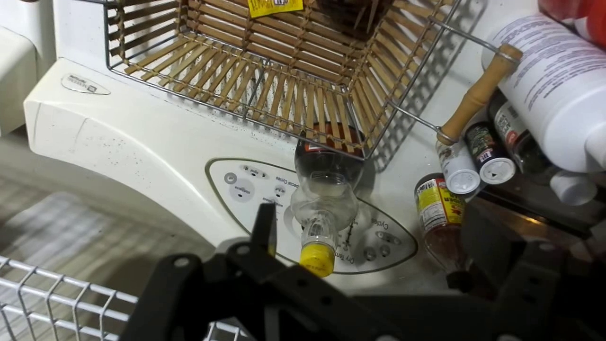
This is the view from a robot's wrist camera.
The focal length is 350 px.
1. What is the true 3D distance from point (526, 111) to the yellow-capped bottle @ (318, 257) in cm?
24.9 cm
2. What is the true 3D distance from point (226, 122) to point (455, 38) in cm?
34.0 cm
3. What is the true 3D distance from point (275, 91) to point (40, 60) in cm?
34.7 cm
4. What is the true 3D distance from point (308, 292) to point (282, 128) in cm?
37.2 cm
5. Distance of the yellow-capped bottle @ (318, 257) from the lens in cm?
About 33.3 cm.
